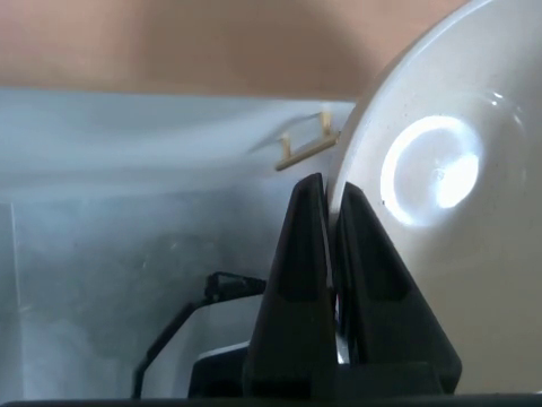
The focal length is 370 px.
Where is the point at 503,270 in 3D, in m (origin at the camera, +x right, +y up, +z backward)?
(0.108, -0.031, -0.161)

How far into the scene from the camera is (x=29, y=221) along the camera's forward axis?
820 mm

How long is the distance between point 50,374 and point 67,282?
0.654ft

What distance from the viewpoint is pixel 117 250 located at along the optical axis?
878 millimetres

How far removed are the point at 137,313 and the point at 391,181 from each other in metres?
0.857

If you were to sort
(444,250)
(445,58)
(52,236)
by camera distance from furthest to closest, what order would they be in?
(52,236), (444,250), (445,58)

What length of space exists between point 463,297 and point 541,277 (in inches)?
1.38

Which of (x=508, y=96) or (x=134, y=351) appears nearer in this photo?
(x=508, y=96)

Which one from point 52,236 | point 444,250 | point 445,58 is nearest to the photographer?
point 445,58

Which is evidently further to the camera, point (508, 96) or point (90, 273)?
point (90, 273)

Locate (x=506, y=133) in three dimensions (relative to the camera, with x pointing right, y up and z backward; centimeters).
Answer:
(10.7, 3.2, -15.8)

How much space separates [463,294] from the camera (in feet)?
0.531

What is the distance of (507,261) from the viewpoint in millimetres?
162

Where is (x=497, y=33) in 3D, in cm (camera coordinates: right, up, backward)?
(8.2, 6.1, -12.5)

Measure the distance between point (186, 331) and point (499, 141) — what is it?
667mm

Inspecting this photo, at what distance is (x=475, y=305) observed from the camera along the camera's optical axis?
0.158 m

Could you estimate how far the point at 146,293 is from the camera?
0.896 meters

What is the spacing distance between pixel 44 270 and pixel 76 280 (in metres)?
0.065

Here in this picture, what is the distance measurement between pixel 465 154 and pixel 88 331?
90.4cm

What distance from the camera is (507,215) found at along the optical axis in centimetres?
16.5

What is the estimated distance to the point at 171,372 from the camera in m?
0.687

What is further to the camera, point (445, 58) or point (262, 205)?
point (262, 205)

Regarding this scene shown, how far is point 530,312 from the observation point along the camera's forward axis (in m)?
0.149
